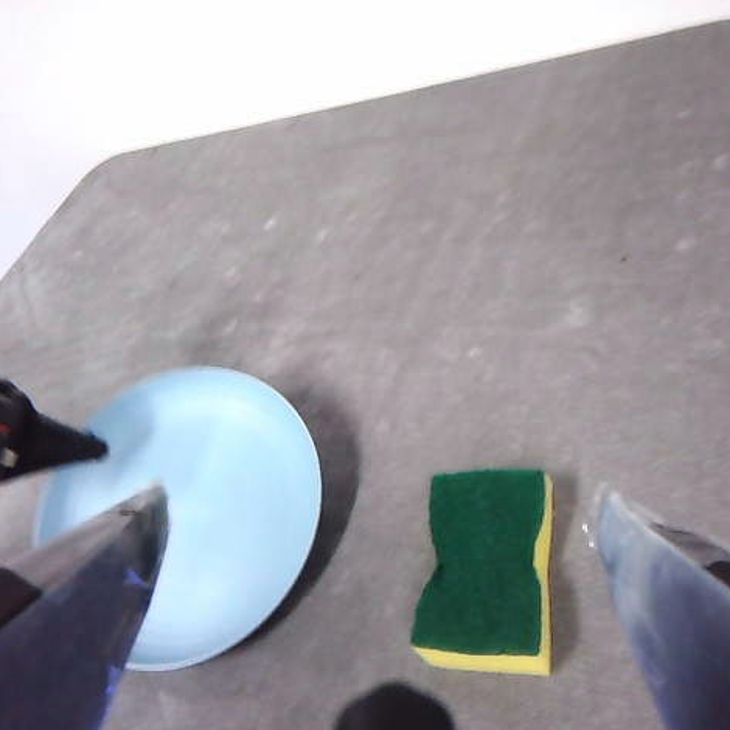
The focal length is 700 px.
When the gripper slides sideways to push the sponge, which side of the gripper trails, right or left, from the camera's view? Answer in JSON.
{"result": "left"}

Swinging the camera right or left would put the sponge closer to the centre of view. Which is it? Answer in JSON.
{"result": "right"}

